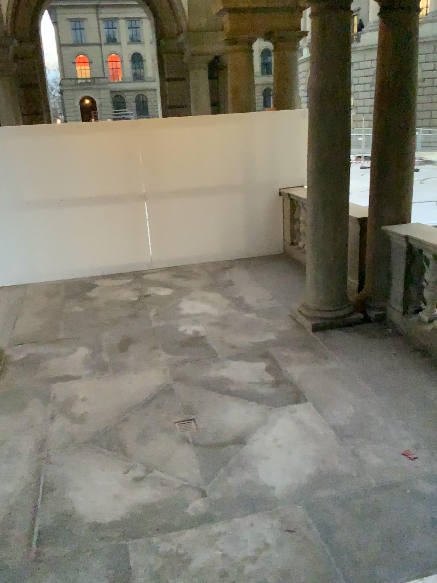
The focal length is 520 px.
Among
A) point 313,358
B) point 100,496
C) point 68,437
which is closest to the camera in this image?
point 100,496

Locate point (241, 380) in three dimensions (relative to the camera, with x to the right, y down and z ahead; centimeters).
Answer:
(19, 75, 445)

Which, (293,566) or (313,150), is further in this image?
(313,150)

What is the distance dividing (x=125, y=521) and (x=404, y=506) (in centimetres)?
156

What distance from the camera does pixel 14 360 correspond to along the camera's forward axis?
16.4ft

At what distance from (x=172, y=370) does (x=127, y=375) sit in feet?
1.29

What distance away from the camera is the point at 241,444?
3595 mm

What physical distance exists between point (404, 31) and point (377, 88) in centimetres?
52

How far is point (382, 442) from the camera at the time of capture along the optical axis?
11.5 feet

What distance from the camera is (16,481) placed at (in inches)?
132

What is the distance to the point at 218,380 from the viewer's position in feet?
14.7

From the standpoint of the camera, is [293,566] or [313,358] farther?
[313,358]

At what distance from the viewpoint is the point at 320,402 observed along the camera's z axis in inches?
158

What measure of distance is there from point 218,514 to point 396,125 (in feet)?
12.4

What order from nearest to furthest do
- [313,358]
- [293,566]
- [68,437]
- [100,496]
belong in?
1. [293,566]
2. [100,496]
3. [68,437]
4. [313,358]

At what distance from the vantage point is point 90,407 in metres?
4.15

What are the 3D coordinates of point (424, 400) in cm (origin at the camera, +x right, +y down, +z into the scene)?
(155, 82, 396)

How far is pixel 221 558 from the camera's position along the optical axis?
2.70 meters

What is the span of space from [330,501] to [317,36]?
12.6ft

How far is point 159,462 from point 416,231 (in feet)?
10.1

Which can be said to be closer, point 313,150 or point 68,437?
point 68,437

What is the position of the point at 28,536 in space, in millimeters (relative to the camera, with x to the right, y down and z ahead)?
(-1037, 1338, 2911)

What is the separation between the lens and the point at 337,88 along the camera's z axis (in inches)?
185
